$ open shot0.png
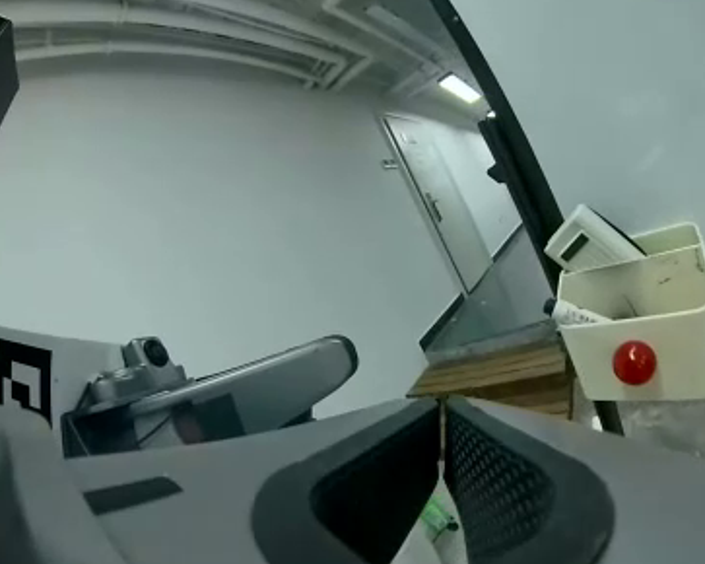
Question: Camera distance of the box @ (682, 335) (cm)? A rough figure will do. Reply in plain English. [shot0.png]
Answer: Its depth is about 11 centimetres.

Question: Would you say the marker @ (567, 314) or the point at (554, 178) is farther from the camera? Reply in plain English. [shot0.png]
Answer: The point at (554, 178) is deeper.

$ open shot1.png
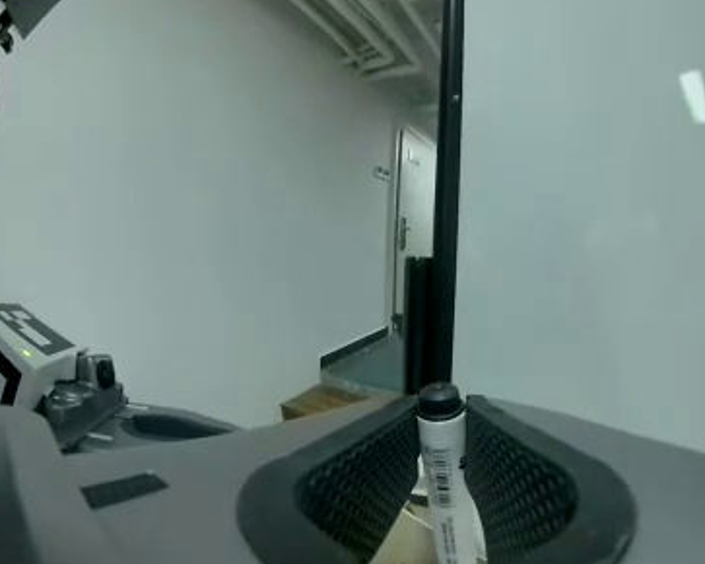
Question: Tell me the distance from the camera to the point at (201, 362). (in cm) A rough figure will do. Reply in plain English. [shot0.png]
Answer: The camera is 125 centimetres from the point at (201, 362).

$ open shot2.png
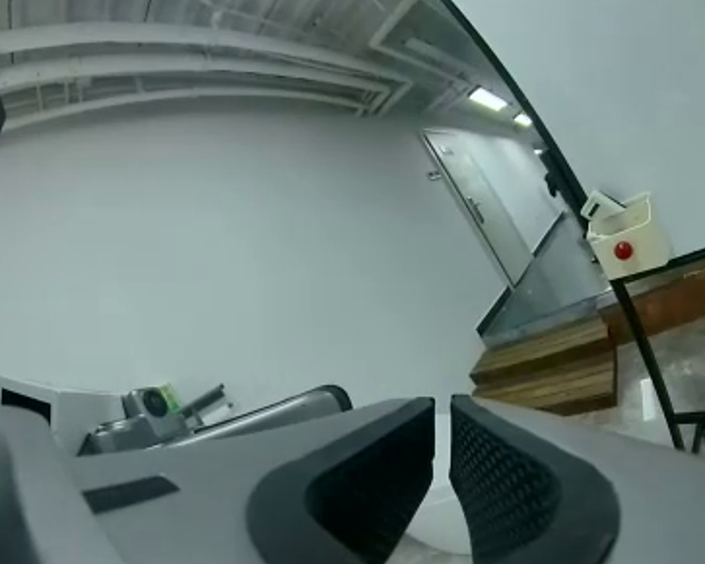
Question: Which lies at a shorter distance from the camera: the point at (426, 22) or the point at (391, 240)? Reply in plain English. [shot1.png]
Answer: The point at (426, 22) is nearer the lens.

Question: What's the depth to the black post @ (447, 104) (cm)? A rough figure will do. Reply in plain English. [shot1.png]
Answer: The black post @ (447, 104) sits about 17 centimetres away.

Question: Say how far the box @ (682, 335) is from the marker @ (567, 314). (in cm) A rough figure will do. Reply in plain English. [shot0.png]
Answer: It's about 9 centimetres.

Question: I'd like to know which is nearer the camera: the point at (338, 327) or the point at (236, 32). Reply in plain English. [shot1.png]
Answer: The point at (236, 32).

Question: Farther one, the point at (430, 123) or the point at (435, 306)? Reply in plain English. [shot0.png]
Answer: The point at (430, 123).

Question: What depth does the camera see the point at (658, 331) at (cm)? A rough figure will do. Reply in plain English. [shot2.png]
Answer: 104 centimetres.

